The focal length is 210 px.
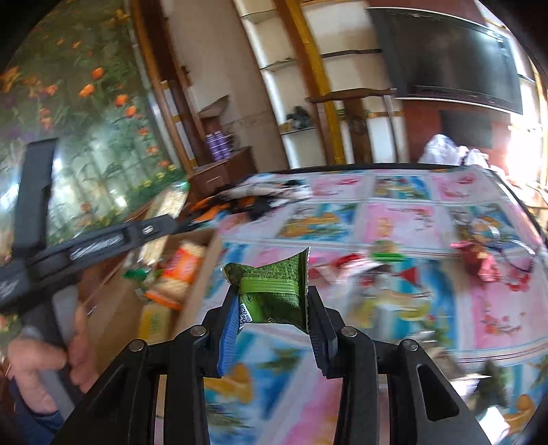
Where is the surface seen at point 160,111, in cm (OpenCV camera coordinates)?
(-74.8, -85.0, 110.7)

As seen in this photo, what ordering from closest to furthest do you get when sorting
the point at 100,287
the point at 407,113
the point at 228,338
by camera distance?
the point at 228,338
the point at 100,287
the point at 407,113

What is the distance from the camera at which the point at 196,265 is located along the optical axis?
293 mm

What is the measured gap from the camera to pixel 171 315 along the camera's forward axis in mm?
236

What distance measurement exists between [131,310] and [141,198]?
1022 mm

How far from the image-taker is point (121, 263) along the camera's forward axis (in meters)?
0.900

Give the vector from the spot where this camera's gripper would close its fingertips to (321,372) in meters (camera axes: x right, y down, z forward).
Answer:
(0.043, 0.082, 0.022)

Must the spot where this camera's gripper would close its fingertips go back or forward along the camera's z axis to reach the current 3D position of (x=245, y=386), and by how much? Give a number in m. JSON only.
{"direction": "forward", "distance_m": 0.029}

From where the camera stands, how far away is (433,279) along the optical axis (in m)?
0.184

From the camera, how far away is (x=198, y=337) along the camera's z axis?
0.241 feet

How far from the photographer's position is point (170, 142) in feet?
4.039

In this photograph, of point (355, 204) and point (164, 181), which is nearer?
point (355, 204)

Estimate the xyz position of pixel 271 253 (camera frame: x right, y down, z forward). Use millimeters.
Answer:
(2, 26, 319)

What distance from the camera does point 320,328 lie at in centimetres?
8.1

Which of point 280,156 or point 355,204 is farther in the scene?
point 280,156

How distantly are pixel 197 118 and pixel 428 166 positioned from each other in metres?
1.518

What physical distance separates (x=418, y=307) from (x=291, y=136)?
4.809 feet

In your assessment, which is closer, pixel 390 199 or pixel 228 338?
pixel 228 338

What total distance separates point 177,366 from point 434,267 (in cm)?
26.9

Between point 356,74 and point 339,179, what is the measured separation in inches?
45.74

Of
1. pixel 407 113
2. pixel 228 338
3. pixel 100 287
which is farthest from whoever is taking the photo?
pixel 407 113

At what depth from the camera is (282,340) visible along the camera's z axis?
0.193m

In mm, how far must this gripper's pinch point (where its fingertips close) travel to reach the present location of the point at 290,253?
178

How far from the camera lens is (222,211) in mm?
515

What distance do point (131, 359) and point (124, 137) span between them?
54.18 inches

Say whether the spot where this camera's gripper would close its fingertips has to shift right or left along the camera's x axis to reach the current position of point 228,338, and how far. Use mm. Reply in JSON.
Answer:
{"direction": "left", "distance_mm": 19}

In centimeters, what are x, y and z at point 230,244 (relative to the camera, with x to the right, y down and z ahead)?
(-7.3, 1.5, 37.8)
